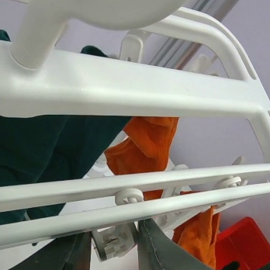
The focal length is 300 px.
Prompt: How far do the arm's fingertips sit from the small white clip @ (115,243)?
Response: 14 millimeters.

